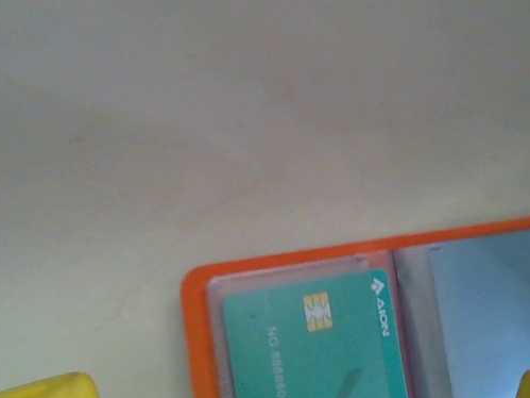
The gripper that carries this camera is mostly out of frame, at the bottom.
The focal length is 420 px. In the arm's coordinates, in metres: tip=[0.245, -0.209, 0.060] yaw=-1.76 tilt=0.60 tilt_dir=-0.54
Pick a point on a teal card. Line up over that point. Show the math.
Teal card: pixel (320, 393)
Where the gripper would land: (281, 366)
Offset right in the image ≈ 0.012 m
Offset up in the image ≈ -0.009 m
Image right, in the arm's axes = (cos(yaw), sin(yaw)) = (cos(-1.76), sin(-1.76)) = (-0.188, -0.982)
Image up, in the arm's axes = (-sin(yaw), cos(yaw)) = (0.982, -0.188)
Move = offset right * image right + offset up * image up = 0.012 * (-0.188, -0.982) + (-0.009) * (0.982, -0.188) = (-0.011, -0.010) m
Goal = tip + move = (0.245, -0.209) + (-0.011, -0.010) = (0.234, -0.219) m
Length of the move = sqrt((-0.011)^2 + (-0.010)^2) = 0.015 m
Lined up before moving (within 0.02 m)? 0.015 < 0.02, so yes
